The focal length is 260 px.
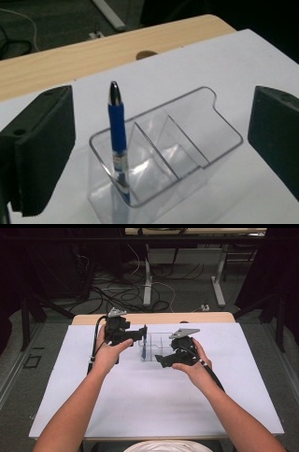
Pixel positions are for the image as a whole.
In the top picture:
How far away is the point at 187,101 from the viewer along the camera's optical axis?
0.801 feet

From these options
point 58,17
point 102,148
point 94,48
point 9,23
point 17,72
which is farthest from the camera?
point 58,17

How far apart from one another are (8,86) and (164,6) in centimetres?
127.6

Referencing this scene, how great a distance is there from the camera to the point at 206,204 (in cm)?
28.4

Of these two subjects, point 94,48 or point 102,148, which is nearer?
point 102,148

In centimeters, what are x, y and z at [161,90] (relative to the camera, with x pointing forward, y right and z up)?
(37.9, 1.7, 3.1)

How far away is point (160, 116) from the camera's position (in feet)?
0.767

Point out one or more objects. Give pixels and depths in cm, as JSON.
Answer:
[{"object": "blue pen", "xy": [117, 130], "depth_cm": 19.0}]

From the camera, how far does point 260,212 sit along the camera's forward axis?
0.952ft

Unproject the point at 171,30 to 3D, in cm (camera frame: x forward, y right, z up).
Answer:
(52.7, 4.7, 16.9)

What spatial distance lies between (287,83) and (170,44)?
0.220 m

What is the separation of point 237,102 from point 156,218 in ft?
0.716

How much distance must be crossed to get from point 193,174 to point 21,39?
1.450 metres

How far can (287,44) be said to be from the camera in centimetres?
106.3

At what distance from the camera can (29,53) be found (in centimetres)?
132.3

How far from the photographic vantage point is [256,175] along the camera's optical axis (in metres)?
0.319

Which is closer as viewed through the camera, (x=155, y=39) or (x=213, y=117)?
(x=213, y=117)

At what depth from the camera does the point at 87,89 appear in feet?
1.159
